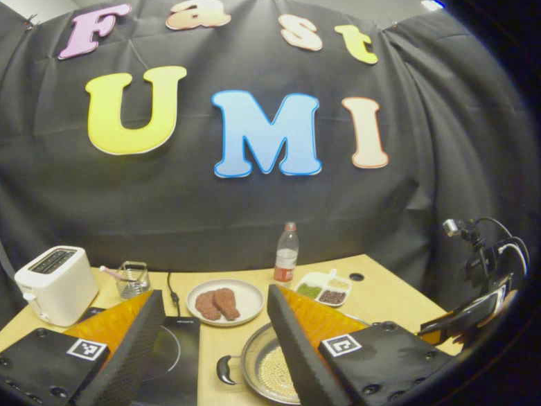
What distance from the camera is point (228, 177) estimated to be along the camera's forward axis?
68.1cm

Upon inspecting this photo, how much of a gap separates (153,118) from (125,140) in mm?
117

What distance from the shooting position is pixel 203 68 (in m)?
0.59

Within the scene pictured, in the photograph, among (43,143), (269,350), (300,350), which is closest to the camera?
(300,350)

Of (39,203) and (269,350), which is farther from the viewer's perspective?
(39,203)

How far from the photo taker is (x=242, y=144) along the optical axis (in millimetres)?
676

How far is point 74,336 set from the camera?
52mm

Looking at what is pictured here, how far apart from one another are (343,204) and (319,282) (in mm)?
331

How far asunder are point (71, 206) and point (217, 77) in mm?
715

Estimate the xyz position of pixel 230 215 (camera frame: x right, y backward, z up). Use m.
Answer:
(-0.129, -0.710, -0.045)

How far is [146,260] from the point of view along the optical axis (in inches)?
25.81

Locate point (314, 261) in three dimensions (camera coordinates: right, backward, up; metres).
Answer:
(0.184, -0.837, -0.257)

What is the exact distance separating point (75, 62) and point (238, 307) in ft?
3.68

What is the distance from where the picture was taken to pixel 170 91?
0.56 meters

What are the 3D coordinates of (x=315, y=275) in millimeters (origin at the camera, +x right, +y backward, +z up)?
(162, -694, -268)

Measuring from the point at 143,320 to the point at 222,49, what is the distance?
2.802 ft

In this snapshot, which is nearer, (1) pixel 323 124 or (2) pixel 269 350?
(2) pixel 269 350

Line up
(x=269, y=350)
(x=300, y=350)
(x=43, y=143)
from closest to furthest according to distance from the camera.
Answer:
(x=300, y=350) < (x=269, y=350) < (x=43, y=143)

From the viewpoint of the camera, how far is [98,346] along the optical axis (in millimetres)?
51

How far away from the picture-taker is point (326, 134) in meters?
0.74

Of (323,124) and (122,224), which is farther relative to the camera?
(323,124)

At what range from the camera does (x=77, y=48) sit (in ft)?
1.31

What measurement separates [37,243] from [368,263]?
1.32 metres
